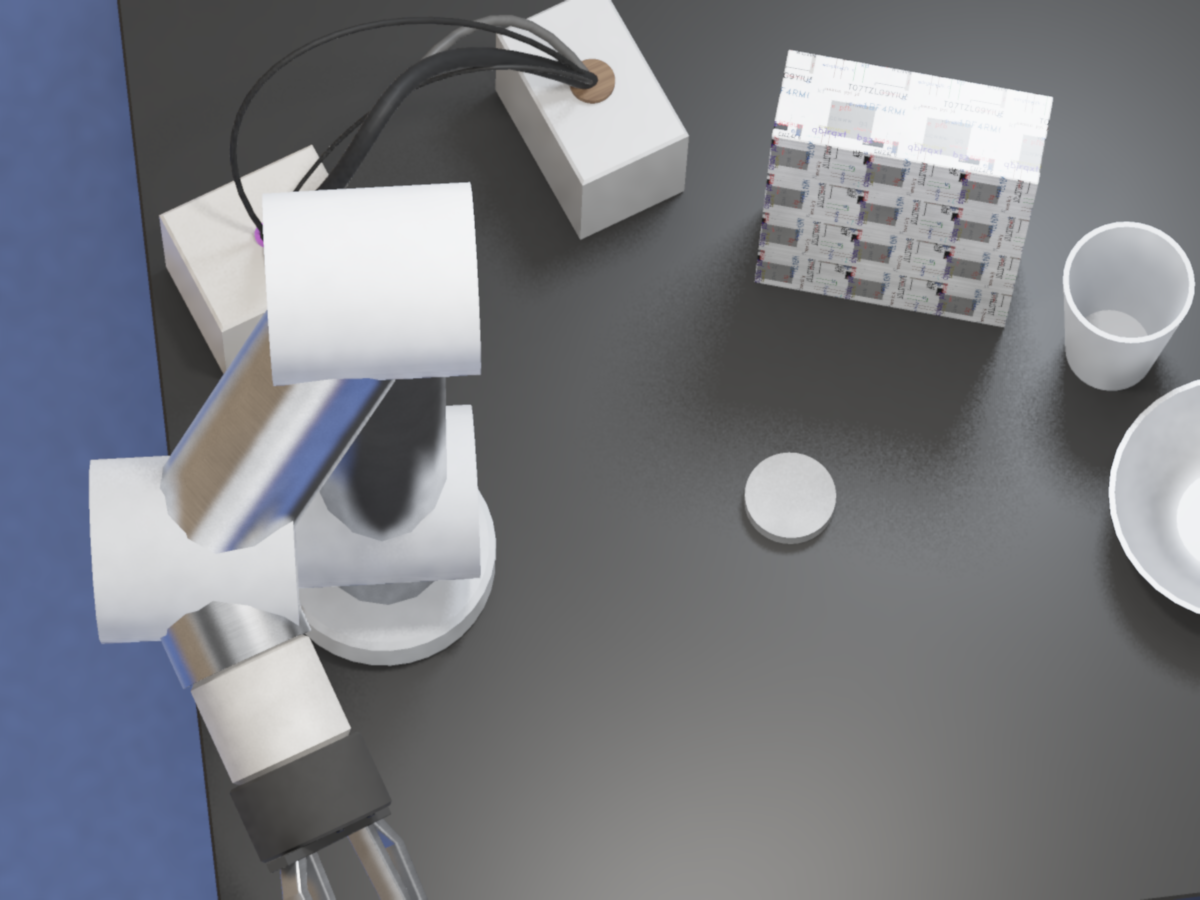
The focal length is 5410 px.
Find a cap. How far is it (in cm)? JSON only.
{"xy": [790, 498], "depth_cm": 334.1}
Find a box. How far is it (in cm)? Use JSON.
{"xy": [900, 188], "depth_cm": 323.4}
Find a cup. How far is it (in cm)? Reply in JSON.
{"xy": [1123, 302], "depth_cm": 338.8}
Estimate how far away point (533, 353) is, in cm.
338.5
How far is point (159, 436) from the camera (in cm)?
419.5
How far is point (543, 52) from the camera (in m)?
3.364
